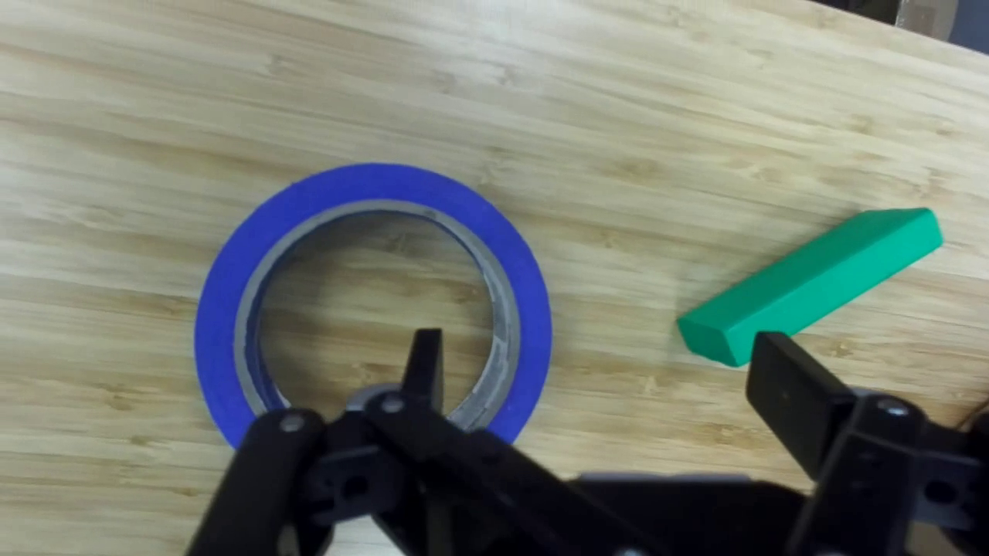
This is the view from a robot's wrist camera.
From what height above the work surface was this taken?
Roughly 7.3 in.
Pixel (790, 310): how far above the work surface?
Roughly 1.1 in.
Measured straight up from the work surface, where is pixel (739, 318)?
Roughly 0.9 in.
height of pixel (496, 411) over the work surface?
Roughly 0.9 in.
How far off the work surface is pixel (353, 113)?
Roughly 0.0 in.
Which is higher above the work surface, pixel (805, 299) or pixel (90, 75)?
Pixel (805, 299).
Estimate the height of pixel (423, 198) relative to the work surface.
Roughly 0.9 in.
